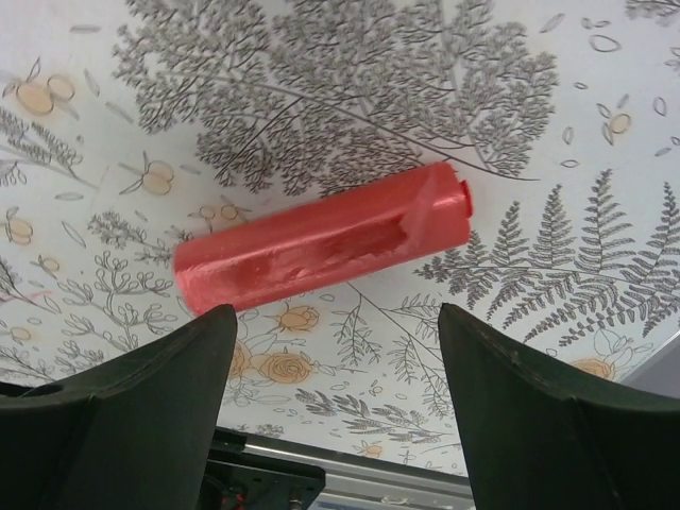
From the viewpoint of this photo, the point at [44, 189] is 0.166 m away.
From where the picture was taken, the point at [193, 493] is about 0.110 m away.
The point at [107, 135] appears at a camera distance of 0.154 m.
